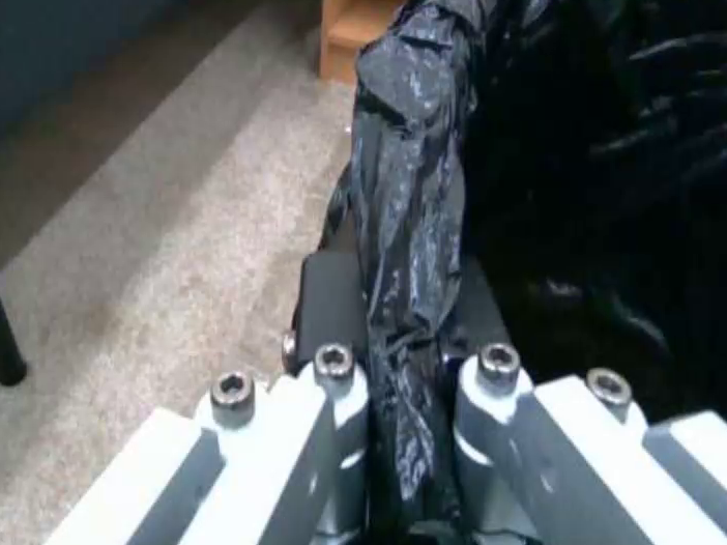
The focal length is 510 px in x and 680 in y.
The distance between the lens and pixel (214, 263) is 24.3 inches.
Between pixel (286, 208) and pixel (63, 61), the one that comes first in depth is pixel (63, 61).
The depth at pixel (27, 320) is 21.1 inches.
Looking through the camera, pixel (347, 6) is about 37.8 inches away.
